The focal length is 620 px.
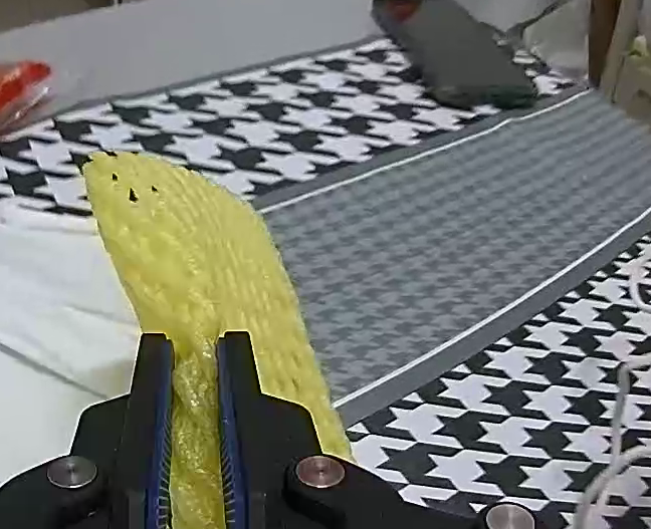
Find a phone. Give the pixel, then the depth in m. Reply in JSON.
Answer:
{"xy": [459, 66], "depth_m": 0.396}

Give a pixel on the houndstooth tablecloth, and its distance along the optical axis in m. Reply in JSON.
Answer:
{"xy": [489, 398], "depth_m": 0.224}

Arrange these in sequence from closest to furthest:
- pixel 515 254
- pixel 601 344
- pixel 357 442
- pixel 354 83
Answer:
pixel 357 442 → pixel 601 344 → pixel 515 254 → pixel 354 83

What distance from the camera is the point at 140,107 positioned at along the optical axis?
34.5 centimetres

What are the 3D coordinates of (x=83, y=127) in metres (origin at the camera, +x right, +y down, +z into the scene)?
(-0.135, -0.076, 0.323)

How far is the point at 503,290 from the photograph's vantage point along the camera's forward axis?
266 millimetres

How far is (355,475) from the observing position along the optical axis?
0.280 feet

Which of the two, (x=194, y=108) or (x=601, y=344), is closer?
(x=601, y=344)

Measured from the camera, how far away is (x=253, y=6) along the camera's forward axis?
473mm

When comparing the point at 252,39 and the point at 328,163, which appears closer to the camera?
the point at 328,163

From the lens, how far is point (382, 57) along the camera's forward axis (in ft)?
1.383

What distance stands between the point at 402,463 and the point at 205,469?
0.109 metres

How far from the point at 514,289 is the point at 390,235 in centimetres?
6.3

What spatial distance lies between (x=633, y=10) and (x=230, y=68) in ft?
3.844

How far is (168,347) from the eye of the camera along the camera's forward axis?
117 millimetres

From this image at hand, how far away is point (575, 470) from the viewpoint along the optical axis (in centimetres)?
20.4

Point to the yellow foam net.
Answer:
(198, 267)

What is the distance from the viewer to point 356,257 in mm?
272

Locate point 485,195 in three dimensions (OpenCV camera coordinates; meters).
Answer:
(0.084, -0.034, 0.315)

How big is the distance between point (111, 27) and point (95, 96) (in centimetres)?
11.2
